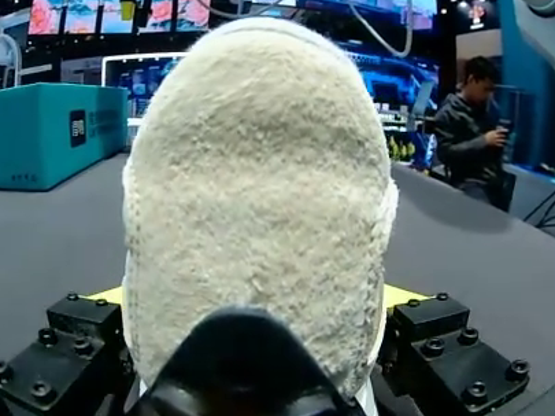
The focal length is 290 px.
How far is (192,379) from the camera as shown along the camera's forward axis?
1.95 inches

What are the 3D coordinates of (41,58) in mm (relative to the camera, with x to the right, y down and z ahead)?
(-4820, -2889, 3833)

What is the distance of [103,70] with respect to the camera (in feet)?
15.464

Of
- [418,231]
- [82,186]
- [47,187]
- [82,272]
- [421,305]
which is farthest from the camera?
[82,186]

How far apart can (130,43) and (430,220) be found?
621.5cm

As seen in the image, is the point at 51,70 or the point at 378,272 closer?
the point at 378,272

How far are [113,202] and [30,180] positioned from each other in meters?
0.142

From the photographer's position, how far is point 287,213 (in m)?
0.058

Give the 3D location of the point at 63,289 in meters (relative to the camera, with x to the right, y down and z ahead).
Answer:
(-0.133, 0.055, 0.141)

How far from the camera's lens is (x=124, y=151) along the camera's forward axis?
0.555 meters

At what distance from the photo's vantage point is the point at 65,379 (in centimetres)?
4.2

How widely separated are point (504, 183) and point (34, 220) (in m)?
1.814

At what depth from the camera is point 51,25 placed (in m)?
3.523

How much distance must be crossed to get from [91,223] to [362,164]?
0.258 metres

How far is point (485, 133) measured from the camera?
1252mm

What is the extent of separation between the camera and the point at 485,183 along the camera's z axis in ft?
4.205

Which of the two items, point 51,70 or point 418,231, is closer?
point 418,231

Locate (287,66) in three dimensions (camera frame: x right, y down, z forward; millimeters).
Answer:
(2, -30, 56)

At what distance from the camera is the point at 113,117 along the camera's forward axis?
50.3 centimetres

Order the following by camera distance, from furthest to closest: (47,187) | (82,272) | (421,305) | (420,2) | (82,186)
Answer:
(420,2), (82,186), (47,187), (82,272), (421,305)

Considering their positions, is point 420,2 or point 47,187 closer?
point 47,187

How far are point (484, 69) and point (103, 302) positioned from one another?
1.809 m

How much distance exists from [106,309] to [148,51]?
6.178m
